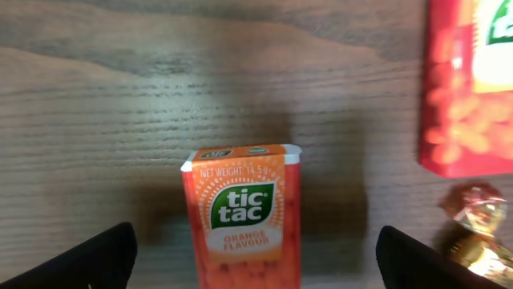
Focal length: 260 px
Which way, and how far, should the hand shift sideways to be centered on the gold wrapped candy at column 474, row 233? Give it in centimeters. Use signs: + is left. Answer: -8.5
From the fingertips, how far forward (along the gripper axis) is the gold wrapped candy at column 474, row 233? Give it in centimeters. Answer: 0.8
